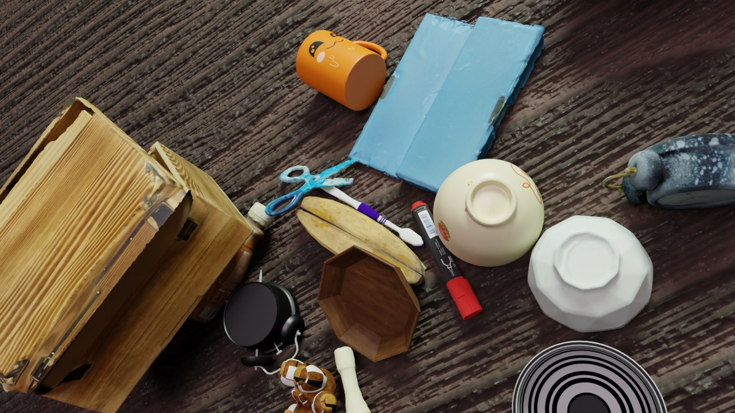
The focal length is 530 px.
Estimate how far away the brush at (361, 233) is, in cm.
62.6
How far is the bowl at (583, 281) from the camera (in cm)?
50.5
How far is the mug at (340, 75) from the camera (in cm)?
70.9
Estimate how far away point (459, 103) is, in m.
0.64
